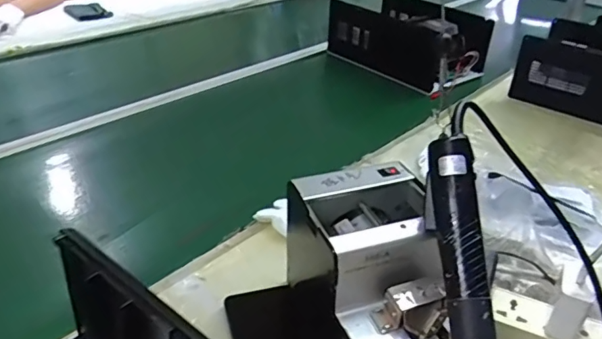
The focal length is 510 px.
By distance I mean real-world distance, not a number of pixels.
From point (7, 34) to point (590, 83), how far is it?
1.280 metres

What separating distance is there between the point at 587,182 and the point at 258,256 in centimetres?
53.5

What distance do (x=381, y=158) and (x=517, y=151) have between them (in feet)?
0.786

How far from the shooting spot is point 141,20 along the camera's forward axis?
135.6cm

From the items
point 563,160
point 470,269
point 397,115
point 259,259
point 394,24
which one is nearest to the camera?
point 470,269

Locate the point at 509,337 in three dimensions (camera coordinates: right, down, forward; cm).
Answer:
(20.7, 16.7, 50.2)

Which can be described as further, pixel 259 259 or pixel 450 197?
pixel 259 259

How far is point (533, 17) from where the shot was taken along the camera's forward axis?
1817 millimetres

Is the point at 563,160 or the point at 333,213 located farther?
the point at 563,160

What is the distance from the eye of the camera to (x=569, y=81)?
956mm

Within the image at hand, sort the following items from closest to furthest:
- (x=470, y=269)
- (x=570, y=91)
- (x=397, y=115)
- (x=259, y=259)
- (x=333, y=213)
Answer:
(x=470, y=269)
(x=333, y=213)
(x=259, y=259)
(x=570, y=91)
(x=397, y=115)

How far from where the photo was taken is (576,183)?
779 mm

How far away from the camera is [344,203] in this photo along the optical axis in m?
0.500

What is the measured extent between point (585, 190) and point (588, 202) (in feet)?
0.104

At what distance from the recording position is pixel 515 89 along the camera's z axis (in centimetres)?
103.1

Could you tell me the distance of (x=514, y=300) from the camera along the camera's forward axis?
0.519 meters

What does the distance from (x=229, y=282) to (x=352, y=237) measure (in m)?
0.186

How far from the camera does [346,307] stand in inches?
17.36

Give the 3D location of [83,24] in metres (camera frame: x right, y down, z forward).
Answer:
(-0.572, -0.383, 1.357)

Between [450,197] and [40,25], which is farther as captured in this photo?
[40,25]

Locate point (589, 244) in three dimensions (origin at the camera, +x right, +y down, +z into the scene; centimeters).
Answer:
(33.7, 8.8, 58.9)

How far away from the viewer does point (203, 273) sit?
0.577 metres

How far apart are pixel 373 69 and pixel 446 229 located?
838 millimetres
